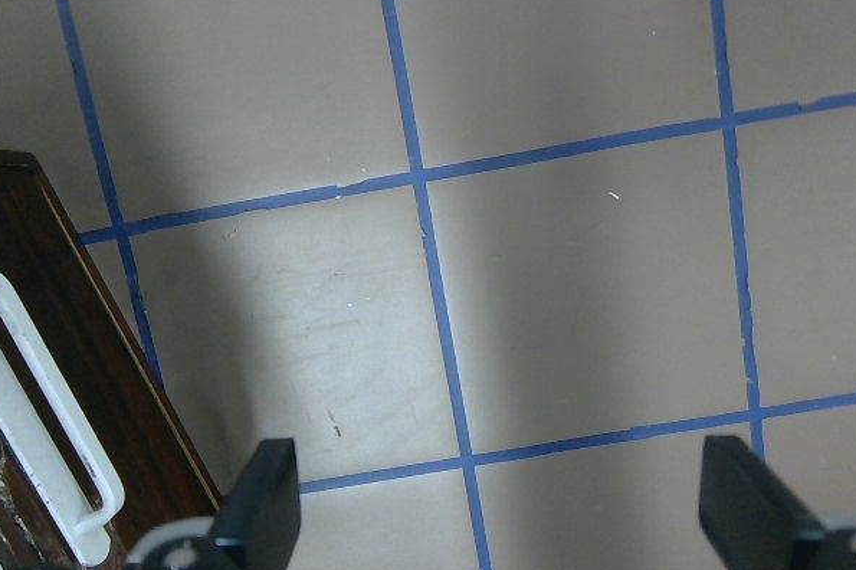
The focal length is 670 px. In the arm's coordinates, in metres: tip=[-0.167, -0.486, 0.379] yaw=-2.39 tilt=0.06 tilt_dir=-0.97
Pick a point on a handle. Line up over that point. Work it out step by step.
Handle: pixel (82, 523)
Where the gripper would land: (472, 267)
Offset right in the picture ≈ -0.229 m
Offset up in the picture ≈ -0.124 m
Picture right, in the arm's axes = (cos(yaw), sin(yaw)) = (cos(-2.39), sin(-2.39)) = (-0.731, -0.683)
Picture up, in the arm's axes = (-sin(yaw), cos(yaw)) = (0.683, -0.731)
Move = offset right × picture right + offset up × picture up = -0.229 × (-0.731, -0.683) + (-0.124) × (0.683, -0.731) = (0.083, 0.247) m
Target = tip + move = (-0.167, -0.486) + (0.083, 0.247) = (-0.084, -0.239) m
Distance to move = √(0.083² + 0.247²) = 0.261 m
Lined up before moving (within 0.02 m)? 0.261 ≥ 0.02, so no
